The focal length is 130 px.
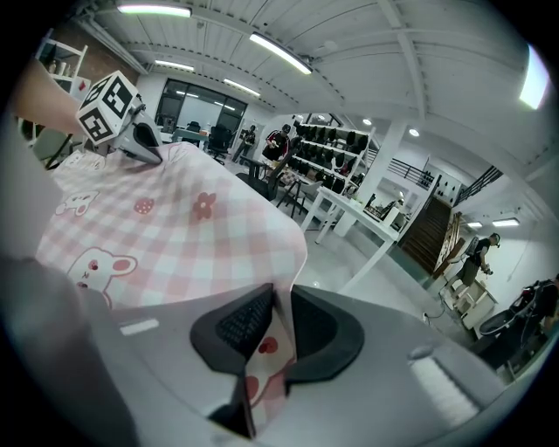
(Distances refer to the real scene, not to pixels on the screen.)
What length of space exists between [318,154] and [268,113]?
435.8 cm

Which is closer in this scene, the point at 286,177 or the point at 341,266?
the point at 341,266

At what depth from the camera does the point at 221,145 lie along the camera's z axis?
3.438 metres

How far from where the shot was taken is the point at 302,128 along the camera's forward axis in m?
2.790

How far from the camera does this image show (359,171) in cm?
219.5

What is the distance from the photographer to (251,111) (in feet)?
15.106

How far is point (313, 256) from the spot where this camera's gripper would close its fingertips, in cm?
156.2

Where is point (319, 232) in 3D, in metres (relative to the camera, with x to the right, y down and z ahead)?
(0.684, 0.191, 2.277)

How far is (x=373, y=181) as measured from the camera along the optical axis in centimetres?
205.6

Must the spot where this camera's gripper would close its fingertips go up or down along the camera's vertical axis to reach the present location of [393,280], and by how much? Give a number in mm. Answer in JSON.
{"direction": "down", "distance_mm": 971}

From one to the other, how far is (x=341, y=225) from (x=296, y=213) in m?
0.965

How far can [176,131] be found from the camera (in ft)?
6.767

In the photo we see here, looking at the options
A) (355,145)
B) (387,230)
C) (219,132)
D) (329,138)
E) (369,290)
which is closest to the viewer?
(387,230)

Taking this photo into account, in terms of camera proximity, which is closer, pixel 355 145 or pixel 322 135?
pixel 355 145

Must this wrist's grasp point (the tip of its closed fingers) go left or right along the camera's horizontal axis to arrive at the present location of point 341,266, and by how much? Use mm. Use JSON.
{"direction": "right", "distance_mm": 826}

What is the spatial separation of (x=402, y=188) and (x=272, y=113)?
7.164 meters

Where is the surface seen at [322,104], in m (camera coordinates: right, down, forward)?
(1.153, -3.217, 2.814)

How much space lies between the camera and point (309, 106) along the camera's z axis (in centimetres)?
322.8

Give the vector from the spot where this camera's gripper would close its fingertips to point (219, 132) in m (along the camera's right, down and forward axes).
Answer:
(-1.767, -2.670, 3.117)

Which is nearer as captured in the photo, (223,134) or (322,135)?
(322,135)

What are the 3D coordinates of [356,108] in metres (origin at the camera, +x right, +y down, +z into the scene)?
(1.710, -2.542, 2.172)

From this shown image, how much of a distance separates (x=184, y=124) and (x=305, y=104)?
4.887 meters

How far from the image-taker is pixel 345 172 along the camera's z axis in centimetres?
203.2

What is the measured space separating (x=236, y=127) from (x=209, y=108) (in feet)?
4.721

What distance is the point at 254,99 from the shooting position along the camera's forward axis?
13.983ft

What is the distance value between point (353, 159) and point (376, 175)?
59.8 cm

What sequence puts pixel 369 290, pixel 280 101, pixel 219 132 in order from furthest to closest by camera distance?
pixel 280 101, pixel 219 132, pixel 369 290
